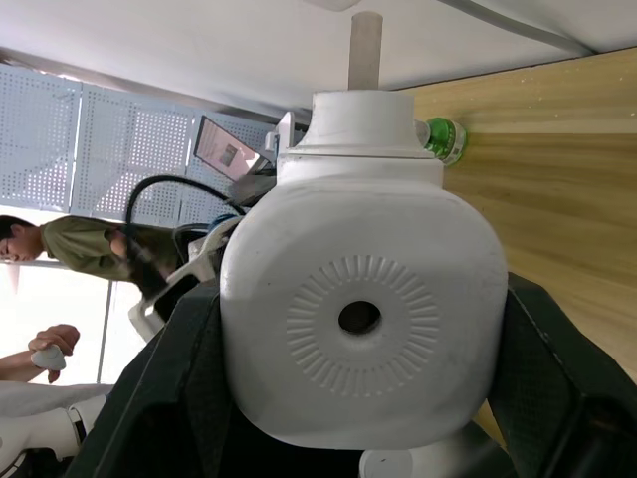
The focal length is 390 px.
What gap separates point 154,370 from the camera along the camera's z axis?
62 millimetres

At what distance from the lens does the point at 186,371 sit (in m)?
0.06

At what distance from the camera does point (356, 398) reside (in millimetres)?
79

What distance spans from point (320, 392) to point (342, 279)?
2.4 cm

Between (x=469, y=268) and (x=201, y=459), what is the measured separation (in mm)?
58

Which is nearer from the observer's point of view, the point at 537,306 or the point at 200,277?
the point at 537,306

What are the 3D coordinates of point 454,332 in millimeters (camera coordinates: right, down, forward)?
(26, 17, 75)

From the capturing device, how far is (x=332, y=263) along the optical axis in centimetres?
7.2

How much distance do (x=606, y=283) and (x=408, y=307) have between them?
27.7 centimetres

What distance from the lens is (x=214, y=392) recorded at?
2.90 inches

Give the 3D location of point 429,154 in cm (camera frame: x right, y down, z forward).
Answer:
(2.3, -1.8, 8.1)

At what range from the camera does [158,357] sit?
0.07 meters

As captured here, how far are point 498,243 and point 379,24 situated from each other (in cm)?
5.5

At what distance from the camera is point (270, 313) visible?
73mm

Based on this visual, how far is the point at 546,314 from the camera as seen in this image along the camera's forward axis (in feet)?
0.23

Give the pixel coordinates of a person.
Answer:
(89,254)

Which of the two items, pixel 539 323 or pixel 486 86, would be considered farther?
pixel 486 86
